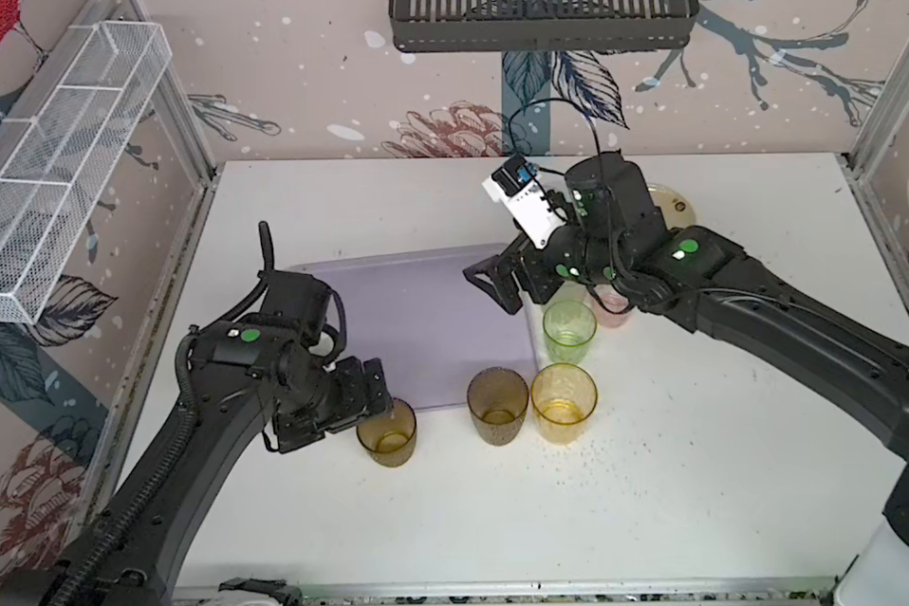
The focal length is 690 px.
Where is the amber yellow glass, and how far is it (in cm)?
(563, 396), 92.9 cm
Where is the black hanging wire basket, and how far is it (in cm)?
(540, 4), 105.9 cm
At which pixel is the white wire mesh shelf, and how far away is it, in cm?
(46, 169), 79.7 cm
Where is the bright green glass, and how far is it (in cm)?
(567, 328), 98.9 cm
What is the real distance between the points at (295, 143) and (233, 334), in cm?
69.8
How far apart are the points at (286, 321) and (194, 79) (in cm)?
65.1
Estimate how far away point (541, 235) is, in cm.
70.5
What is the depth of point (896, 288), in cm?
106.9
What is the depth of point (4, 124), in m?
0.77
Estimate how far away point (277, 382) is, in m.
0.58
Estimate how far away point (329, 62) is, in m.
1.12
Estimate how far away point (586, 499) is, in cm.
86.3
